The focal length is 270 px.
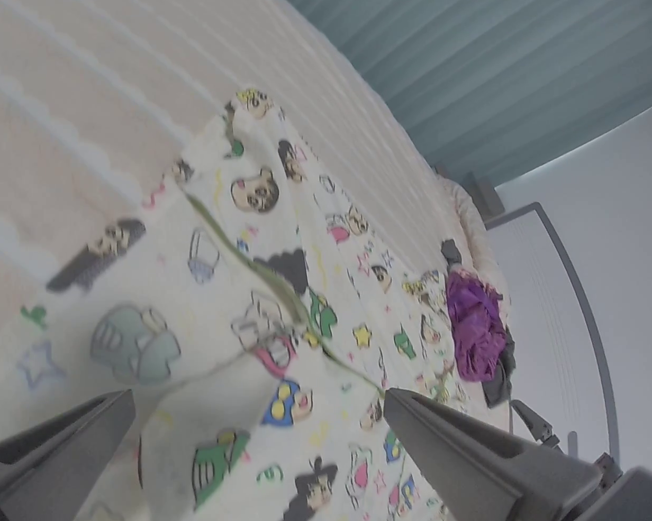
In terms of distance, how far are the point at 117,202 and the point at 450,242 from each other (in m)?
0.829

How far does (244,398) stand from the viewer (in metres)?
0.143

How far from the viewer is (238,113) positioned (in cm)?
24.1

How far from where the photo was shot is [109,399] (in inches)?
2.64

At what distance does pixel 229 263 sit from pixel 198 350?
66 millimetres

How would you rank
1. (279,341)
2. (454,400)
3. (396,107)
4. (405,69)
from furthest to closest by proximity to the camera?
(396,107), (405,69), (454,400), (279,341)

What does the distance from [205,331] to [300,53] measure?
648mm

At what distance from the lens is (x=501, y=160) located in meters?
1.658

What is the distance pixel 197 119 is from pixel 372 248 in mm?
267

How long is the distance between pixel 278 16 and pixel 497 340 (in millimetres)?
961

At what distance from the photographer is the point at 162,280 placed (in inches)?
5.44

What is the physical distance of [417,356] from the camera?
36.4 centimetres

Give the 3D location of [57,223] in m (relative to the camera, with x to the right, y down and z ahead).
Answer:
(-0.137, -0.020, 0.098)

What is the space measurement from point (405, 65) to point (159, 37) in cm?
138.0

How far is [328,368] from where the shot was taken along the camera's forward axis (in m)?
0.222

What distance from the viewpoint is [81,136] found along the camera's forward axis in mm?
120

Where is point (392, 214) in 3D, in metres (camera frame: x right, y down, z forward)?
(0.127, -0.085, 0.521)

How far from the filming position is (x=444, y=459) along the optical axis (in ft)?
0.205

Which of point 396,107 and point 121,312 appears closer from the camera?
point 121,312

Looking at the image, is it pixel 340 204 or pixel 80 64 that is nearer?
pixel 80 64

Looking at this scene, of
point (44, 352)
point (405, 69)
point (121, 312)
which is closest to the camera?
point (44, 352)

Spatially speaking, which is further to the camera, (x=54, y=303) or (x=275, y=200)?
(x=275, y=200)

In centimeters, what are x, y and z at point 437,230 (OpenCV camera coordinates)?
(33.7, -8.8, 82.2)
